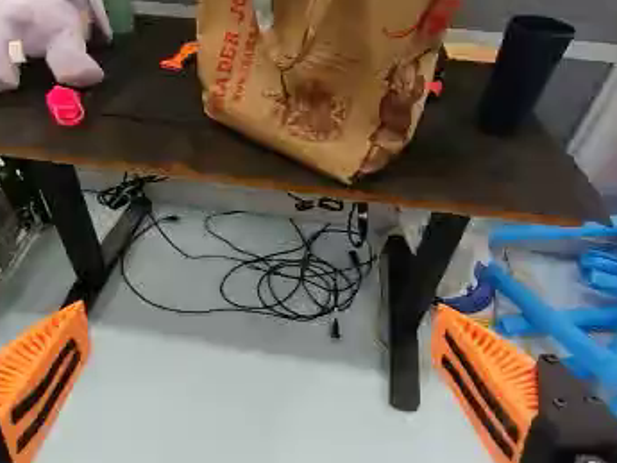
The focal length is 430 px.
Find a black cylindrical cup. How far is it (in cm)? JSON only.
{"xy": [533, 49], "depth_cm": 59.4}
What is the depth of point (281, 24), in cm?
56.8
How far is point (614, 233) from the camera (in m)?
1.210
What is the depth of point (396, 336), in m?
1.087
